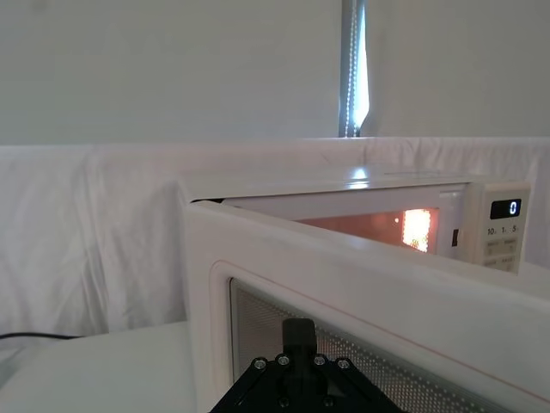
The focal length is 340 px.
The spot at (394, 362) sits eighteen centimetres from the camera.
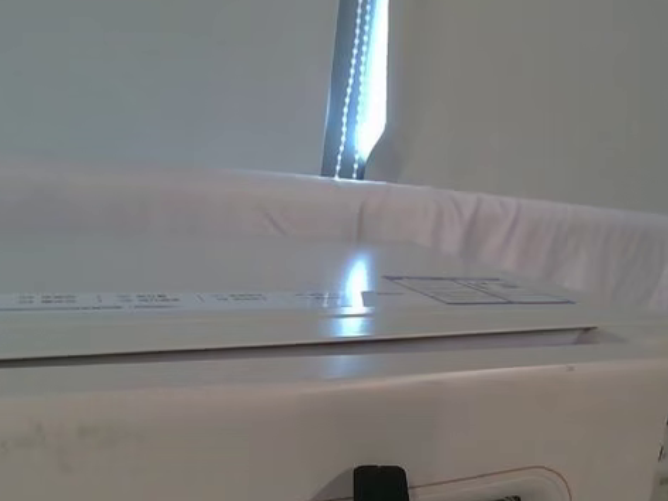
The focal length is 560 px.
The spot at (30, 176) sits forty-two centimetres from the camera.
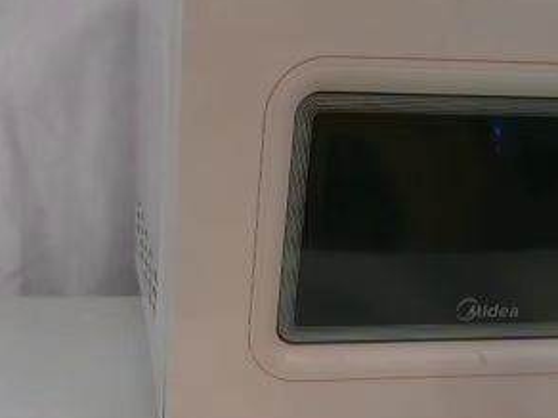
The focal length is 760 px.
The spot at (337, 279) sits thirty-eight centimetres from the camera.
